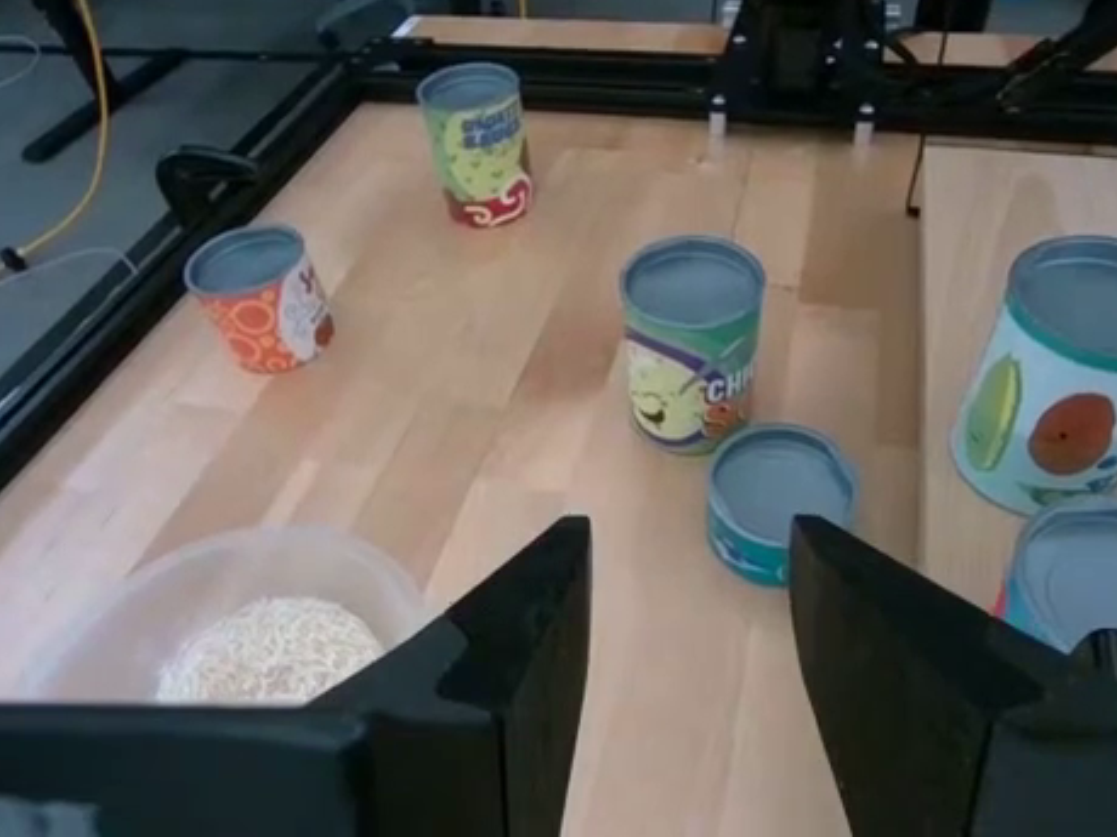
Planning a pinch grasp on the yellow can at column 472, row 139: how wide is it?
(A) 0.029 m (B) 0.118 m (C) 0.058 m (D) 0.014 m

(C)

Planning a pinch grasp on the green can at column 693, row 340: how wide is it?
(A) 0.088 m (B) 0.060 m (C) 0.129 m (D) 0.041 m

(B)

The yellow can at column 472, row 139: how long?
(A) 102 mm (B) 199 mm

(A)

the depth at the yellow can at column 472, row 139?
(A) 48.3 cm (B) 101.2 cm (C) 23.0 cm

(A)

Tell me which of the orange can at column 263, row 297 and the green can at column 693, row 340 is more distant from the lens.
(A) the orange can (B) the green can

(A)

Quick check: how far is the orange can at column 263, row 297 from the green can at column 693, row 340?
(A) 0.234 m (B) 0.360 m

(A)

